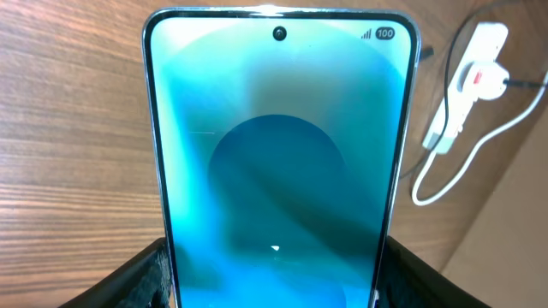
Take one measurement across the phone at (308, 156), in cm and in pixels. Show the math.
True size ≈ 7.0 cm
Opposite edges: (156, 156), (401, 156)
Size in pixels = 401 − 156 = 245 px
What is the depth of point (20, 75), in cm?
19.4
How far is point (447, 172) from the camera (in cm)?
55.8
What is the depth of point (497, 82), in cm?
39.2
